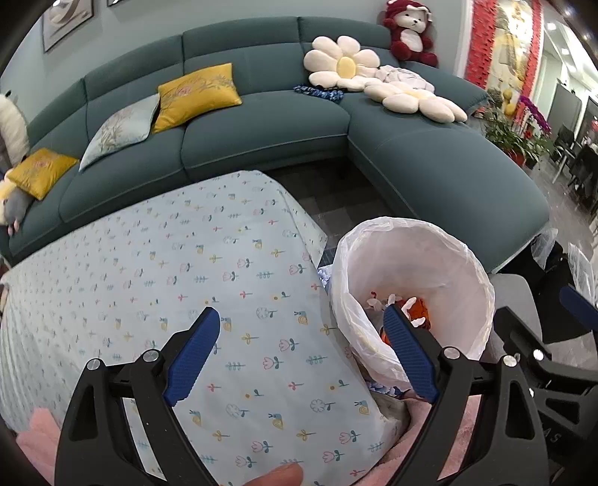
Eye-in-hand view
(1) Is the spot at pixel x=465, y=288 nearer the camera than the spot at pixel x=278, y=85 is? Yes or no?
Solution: Yes
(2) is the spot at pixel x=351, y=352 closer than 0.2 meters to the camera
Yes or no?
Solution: No
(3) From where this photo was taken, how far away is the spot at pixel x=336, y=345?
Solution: 0.254 meters
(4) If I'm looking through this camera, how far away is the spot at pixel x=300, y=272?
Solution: 0.320 meters
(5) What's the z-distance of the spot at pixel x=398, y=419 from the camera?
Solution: 0.230 meters
